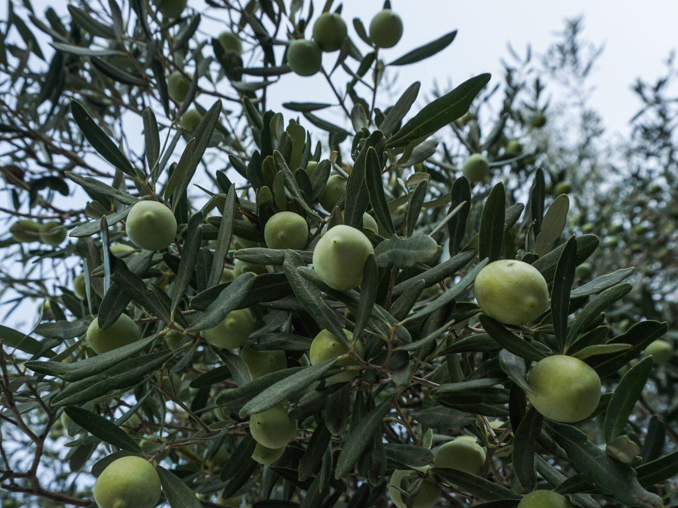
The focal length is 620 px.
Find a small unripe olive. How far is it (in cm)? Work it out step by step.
Location: (511, 291)
Edge pixels: (475, 281), (548, 301)
Size in pixels = √((548 − 475)² + (301 − 281)²) = 76 px
Real size ≈ 2.0 cm
Distance = focal length × real size ÷ size in pixels = 620 × 2.0 ÷ 76 = 16.3 cm
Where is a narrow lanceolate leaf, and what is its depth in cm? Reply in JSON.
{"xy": [603, 468], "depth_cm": 16.8}
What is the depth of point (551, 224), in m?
0.214
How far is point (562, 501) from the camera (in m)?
0.182
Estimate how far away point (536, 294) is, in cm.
15.9
